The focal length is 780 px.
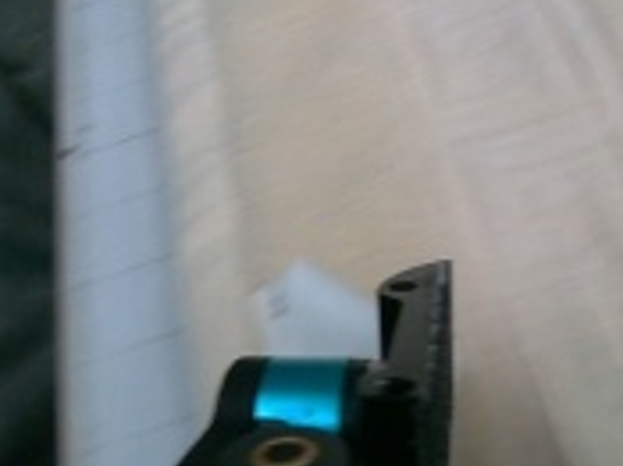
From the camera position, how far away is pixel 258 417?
0.257 feet

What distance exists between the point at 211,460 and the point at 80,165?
0.436ft

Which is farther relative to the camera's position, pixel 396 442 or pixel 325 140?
pixel 325 140

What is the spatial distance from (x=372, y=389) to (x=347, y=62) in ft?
0.42

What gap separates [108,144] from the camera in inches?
7.74

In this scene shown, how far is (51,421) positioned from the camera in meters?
0.25

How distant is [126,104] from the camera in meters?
0.20

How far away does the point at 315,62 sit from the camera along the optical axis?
0.20 meters

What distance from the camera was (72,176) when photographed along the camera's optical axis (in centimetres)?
19.3

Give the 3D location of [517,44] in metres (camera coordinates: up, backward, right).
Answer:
(0.044, -0.179, 0.048)

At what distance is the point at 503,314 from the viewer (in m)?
0.14

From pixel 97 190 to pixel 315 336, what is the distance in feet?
0.24

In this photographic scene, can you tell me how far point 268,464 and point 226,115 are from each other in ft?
0.43

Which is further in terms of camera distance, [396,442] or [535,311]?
[535,311]

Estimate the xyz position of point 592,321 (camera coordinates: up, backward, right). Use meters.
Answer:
(-0.016, -0.133, 0.050)

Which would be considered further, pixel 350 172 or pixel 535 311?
pixel 350 172

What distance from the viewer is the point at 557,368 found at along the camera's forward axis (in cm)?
13.0
